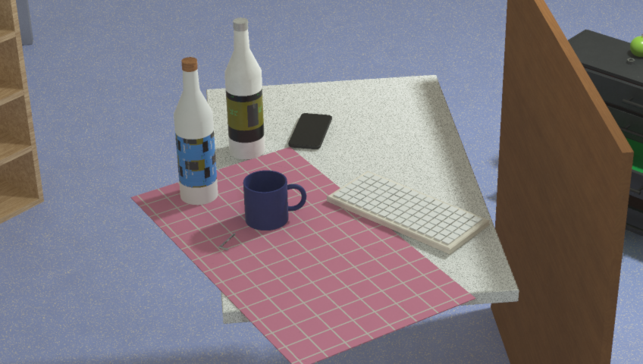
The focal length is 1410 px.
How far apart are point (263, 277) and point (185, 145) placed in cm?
33.0

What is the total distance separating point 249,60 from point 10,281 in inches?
50.31

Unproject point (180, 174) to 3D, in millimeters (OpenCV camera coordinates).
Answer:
(-278, -16, 2791)

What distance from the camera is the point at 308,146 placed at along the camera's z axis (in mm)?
2990

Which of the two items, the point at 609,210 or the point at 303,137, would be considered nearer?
the point at 609,210

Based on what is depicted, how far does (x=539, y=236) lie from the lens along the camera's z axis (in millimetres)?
3062

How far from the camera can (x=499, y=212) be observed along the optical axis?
3.47 metres

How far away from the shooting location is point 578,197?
106.99 inches

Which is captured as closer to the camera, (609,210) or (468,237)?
(609,210)

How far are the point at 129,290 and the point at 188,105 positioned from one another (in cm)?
116.6

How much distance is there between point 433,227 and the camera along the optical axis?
2.70 meters

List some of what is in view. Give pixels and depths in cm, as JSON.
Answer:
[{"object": "mug", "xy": [268, 199], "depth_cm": 268.9}, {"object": "keyboard", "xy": [409, 211], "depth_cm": 274.1}]

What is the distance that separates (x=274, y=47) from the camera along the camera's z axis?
16.486 ft

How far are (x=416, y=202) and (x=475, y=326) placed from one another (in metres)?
0.91

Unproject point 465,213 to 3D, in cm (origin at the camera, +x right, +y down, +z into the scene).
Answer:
(28.0, 6.1, 273.7)

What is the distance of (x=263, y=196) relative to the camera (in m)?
2.68

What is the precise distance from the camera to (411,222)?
106.64 inches

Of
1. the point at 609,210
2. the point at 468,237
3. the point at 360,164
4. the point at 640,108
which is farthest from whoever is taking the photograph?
the point at 640,108
